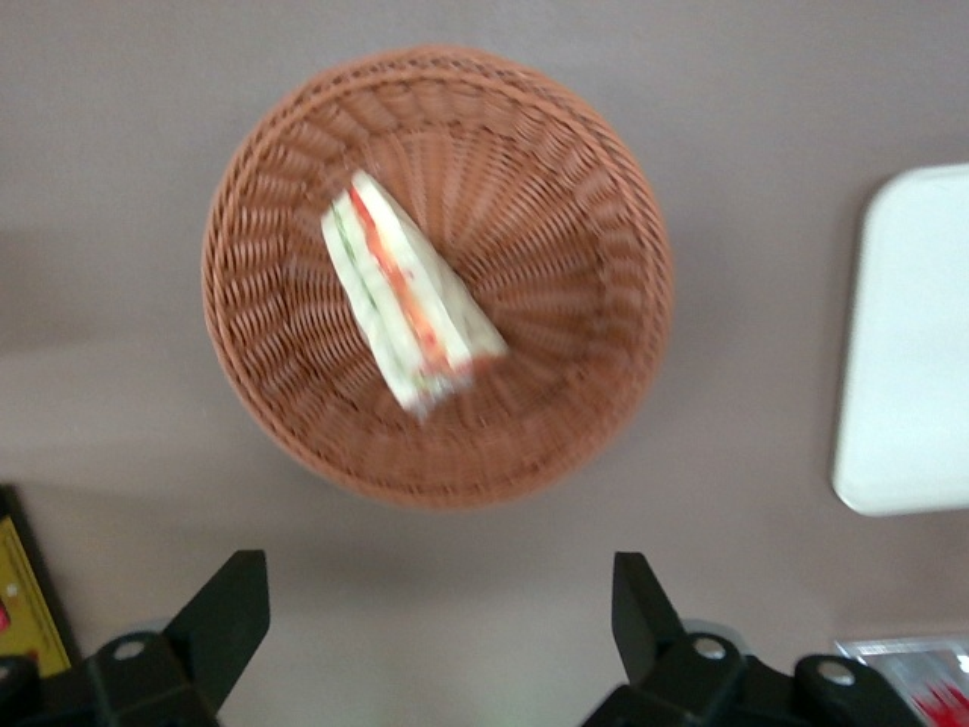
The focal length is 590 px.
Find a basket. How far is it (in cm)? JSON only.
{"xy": [591, 409], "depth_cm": 40.8}
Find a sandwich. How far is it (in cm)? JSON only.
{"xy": [406, 296], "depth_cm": 31.9}
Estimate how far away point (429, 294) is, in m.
0.315
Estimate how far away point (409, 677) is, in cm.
54.7
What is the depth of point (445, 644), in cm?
53.4
